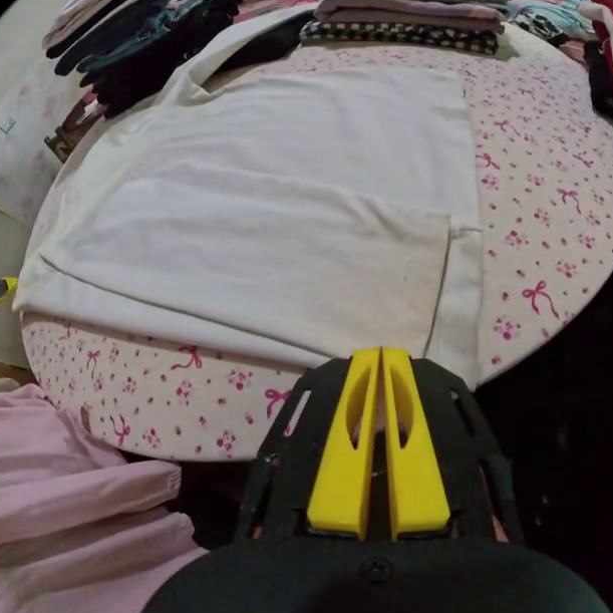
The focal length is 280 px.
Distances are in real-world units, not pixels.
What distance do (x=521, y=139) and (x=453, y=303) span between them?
27.6 cm

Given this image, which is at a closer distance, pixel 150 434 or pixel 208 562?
pixel 208 562

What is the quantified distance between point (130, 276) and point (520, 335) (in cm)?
42.6

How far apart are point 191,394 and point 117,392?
11.9 cm

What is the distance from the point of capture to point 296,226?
0.28m

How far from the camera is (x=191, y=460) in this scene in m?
0.23

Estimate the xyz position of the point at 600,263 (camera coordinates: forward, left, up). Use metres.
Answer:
(0.182, -0.290, 0.061)

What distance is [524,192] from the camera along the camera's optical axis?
0.23 m

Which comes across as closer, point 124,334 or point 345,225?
point 345,225

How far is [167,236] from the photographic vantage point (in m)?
0.33

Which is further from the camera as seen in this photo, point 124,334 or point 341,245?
point 124,334

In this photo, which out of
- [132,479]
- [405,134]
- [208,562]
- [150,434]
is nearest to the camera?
[208,562]

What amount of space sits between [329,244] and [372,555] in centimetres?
24.4

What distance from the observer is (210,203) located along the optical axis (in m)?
0.33

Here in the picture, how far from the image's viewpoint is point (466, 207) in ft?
0.79

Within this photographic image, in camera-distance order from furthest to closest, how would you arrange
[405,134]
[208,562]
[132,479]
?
1. [405,134]
2. [132,479]
3. [208,562]

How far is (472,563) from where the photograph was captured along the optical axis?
32 mm

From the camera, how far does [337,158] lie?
30.9cm

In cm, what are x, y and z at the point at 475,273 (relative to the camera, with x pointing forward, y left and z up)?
(20.4, -13.6, 3.2)

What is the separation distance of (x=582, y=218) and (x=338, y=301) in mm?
288

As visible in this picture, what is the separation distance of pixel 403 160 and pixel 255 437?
0.32 metres

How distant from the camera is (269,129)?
0.38 meters

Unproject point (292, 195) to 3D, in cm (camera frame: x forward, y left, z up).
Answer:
(29.9, 1.8, 12.0)
